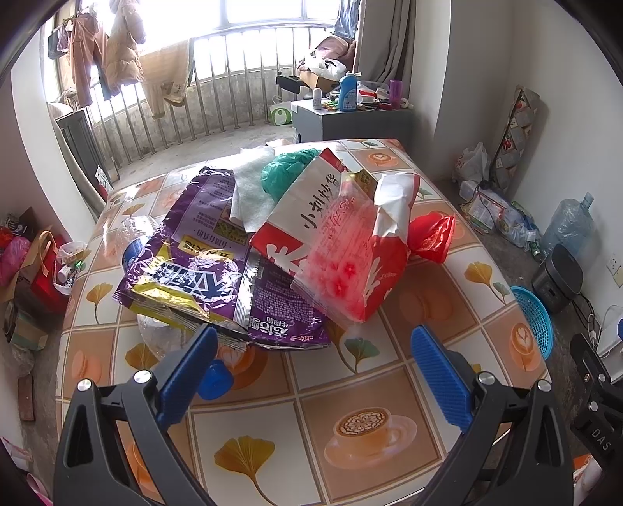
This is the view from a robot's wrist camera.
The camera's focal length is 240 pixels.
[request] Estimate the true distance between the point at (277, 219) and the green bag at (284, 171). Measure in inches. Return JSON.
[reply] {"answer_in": 2.2}
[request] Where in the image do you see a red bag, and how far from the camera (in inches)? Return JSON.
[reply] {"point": [432, 234], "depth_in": 9.9}
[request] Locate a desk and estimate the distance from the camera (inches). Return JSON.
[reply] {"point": [389, 389], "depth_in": 6.8}
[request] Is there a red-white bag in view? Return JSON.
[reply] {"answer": true}
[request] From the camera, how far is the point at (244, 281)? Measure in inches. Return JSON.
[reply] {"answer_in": 7.6}
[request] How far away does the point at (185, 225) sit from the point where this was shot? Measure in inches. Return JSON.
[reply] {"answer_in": 8.2}
